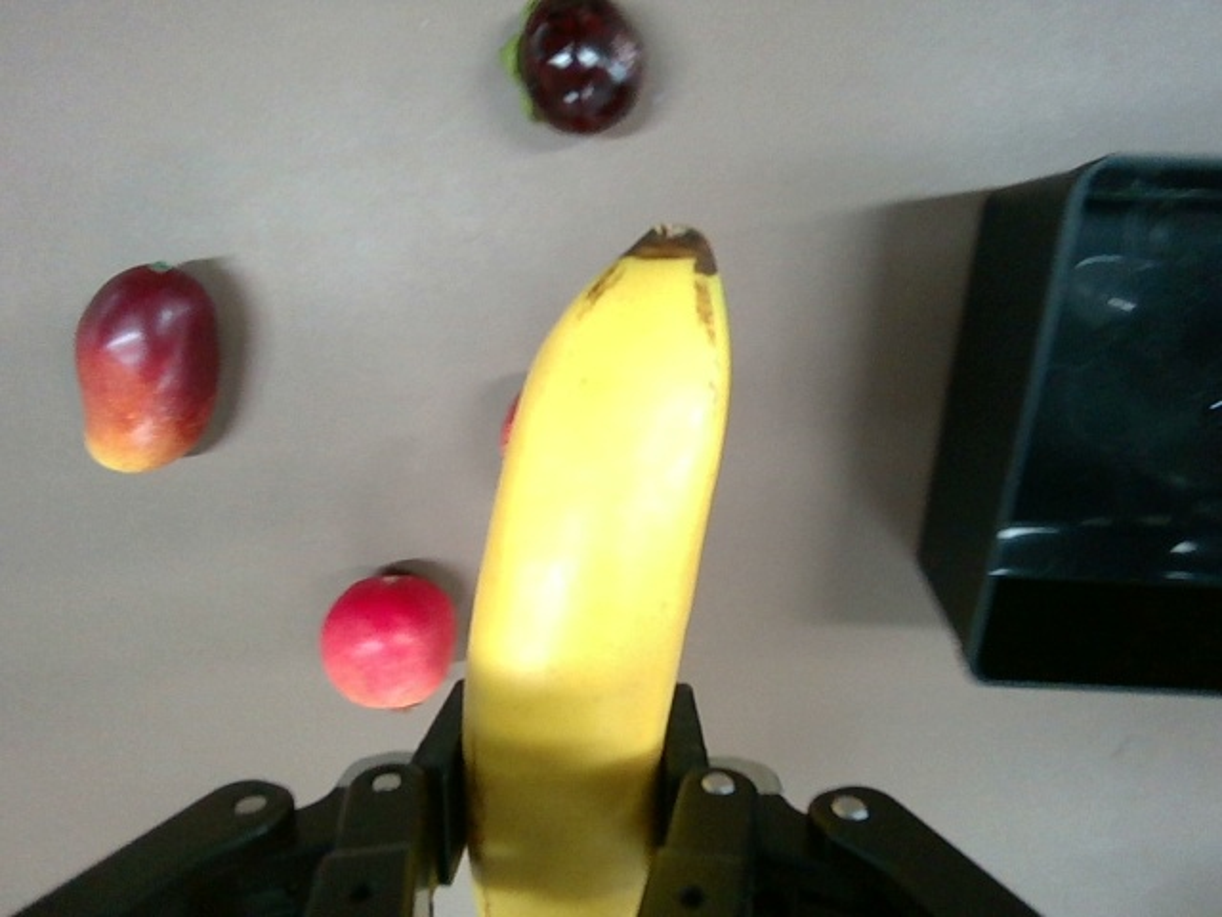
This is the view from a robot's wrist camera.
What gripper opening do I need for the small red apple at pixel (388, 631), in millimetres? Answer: 74 mm.
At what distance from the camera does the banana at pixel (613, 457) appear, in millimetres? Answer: 109 mm.
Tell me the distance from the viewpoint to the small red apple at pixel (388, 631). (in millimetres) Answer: 415 mm.
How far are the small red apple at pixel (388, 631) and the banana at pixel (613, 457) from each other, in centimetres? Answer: 34.4 cm.
